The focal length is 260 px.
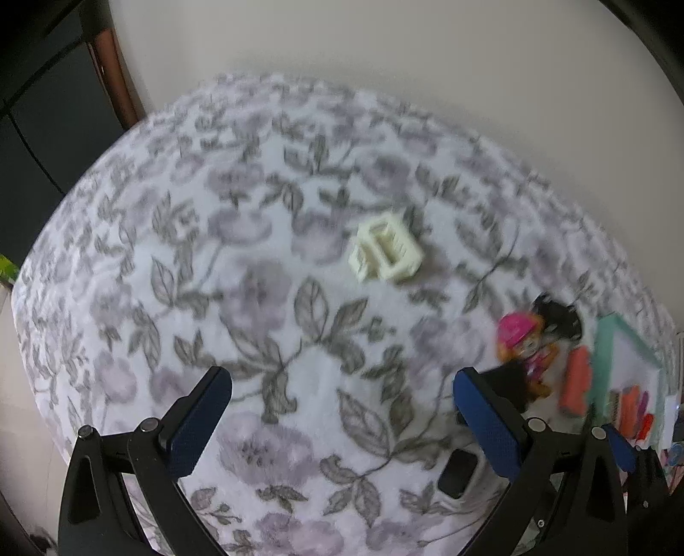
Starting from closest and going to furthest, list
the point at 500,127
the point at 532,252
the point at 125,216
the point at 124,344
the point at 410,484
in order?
the point at 410,484 < the point at 124,344 < the point at 532,252 < the point at 125,216 < the point at 500,127

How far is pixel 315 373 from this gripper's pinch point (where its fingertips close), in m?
0.061

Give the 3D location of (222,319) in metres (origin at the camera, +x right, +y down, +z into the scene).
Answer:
(-0.096, 0.021, 0.199)

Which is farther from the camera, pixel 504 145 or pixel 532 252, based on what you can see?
pixel 504 145

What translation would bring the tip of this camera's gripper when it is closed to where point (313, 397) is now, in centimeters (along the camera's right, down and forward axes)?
(-2.0, 3.9, 4.7)

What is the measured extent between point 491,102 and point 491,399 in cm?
42.3

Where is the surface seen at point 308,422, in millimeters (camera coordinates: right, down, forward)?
(-23, 91, 171)

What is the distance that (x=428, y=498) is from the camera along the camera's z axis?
0.146 metres

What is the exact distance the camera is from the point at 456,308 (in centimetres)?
20.5

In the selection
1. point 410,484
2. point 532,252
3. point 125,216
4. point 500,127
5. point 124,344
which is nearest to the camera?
point 410,484

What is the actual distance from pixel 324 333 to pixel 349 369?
0.033 meters

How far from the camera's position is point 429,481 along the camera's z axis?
5.96 inches

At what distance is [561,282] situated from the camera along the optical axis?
21.5 cm

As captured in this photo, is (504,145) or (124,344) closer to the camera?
(124,344)

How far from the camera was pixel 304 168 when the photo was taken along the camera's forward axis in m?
0.268

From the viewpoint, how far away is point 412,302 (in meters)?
0.207

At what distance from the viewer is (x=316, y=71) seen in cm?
37.7

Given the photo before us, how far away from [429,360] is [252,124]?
382mm

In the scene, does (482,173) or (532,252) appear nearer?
(532,252)

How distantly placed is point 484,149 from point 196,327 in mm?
416

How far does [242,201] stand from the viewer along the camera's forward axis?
0.819 ft

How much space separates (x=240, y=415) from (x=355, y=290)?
13.3cm

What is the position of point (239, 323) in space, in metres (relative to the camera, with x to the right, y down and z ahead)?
(-0.081, 0.023, 0.198)

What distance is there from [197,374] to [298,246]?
0.454 feet

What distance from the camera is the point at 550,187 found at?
0.275m

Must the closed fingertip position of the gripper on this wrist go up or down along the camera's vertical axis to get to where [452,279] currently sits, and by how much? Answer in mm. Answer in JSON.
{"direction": "up", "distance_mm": 48}

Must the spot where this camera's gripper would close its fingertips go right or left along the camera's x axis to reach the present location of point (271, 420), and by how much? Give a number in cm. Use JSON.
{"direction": "left", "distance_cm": 5.0}
